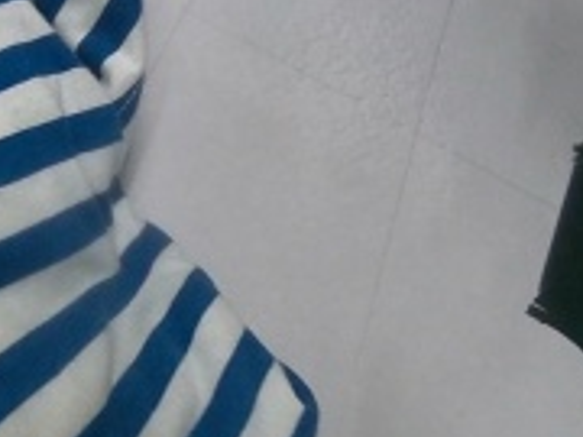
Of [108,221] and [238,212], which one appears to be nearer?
[108,221]

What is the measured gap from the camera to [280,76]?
0.249 metres

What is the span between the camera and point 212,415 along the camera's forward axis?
5.36 inches

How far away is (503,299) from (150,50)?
141mm

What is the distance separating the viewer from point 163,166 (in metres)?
0.211

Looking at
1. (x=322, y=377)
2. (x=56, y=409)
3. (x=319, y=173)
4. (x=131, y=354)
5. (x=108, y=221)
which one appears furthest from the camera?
(x=319, y=173)

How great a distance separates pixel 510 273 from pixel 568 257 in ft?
0.533

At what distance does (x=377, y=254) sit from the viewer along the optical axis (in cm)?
23.1

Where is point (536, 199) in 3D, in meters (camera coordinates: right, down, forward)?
(0.085, -0.007, 0.273)

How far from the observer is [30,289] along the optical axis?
122mm

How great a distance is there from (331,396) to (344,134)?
0.302 feet

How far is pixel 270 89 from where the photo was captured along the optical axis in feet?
0.802

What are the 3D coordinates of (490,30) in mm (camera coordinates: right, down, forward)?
(79, -77, 309)

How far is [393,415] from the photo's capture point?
0.677 feet

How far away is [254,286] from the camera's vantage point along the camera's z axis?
8.09 inches

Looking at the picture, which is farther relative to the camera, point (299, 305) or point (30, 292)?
point (299, 305)

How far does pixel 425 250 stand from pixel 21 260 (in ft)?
0.490

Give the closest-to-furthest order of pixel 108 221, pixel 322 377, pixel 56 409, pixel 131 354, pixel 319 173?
pixel 56 409, pixel 131 354, pixel 108 221, pixel 322 377, pixel 319 173

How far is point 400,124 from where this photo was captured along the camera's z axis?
26.2cm

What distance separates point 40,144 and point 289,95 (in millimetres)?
122

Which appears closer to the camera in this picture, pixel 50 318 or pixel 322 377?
pixel 50 318

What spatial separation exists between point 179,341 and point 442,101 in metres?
0.166

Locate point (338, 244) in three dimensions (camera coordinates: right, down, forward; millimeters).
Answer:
(13, 8, 226)
